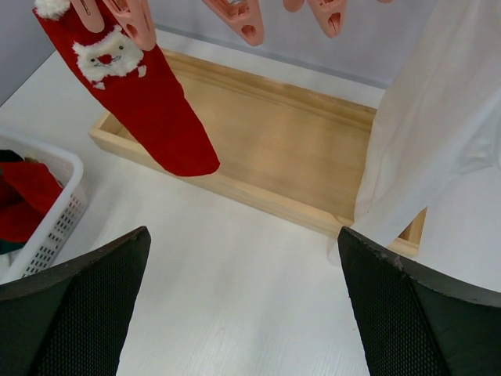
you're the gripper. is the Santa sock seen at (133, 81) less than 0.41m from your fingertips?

Yes.

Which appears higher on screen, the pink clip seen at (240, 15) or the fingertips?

The pink clip seen at (240, 15).

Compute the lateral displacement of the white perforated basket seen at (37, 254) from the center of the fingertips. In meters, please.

0.298m left.

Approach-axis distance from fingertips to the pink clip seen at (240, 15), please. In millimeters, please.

127mm.

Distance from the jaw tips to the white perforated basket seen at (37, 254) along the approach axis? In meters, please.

0.127m.

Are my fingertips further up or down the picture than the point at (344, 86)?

Down.

